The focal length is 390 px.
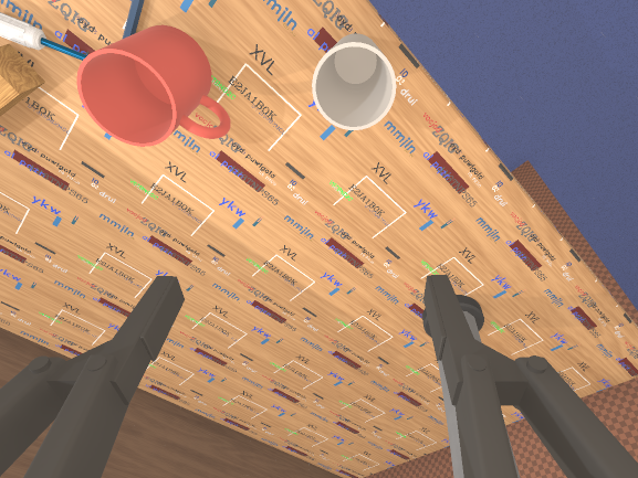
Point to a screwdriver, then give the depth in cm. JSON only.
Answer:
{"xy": [24, 33], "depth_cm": 38.7}

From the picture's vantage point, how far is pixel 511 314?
1.888 ft

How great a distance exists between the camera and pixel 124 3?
380 millimetres

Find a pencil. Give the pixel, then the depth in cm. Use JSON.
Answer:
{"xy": [136, 4], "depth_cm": 37.2}

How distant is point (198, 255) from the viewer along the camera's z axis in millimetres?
559

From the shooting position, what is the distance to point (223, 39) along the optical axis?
1.276ft

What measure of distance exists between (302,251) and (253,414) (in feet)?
1.528

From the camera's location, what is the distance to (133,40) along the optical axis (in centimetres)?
33.4

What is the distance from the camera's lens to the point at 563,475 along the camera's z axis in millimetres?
640

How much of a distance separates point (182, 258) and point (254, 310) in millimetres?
135

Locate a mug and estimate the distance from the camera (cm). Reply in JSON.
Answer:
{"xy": [140, 94], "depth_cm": 40.8}

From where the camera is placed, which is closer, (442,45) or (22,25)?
(22,25)

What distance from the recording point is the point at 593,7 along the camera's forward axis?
97.5 centimetres

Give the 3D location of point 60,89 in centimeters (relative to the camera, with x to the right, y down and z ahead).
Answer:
(-26.9, -15.5, 43.5)

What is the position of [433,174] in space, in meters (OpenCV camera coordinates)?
(0.134, -0.074, 0.451)

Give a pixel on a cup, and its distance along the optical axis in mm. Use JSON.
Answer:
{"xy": [354, 84], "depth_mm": 396}

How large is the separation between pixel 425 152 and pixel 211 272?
34.0 cm

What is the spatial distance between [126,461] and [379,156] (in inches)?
27.01

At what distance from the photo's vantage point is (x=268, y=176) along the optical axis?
47.3cm
